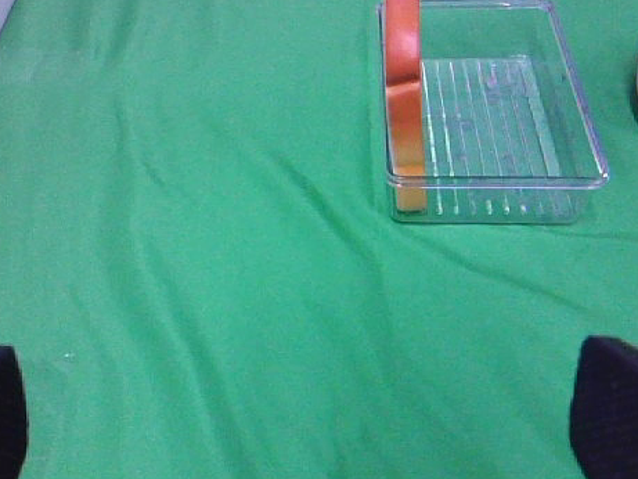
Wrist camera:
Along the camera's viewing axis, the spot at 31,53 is 57.3 cm out.
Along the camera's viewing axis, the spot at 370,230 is 45.4 cm out.
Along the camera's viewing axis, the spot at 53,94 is 54.1 cm out.
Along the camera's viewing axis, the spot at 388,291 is 42.5 cm out.
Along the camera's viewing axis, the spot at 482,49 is 55.9 cm out.
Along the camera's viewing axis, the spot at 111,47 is 57.7 cm out.
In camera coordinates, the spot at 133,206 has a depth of 46.9 cm.
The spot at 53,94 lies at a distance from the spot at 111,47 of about 7.0 cm.
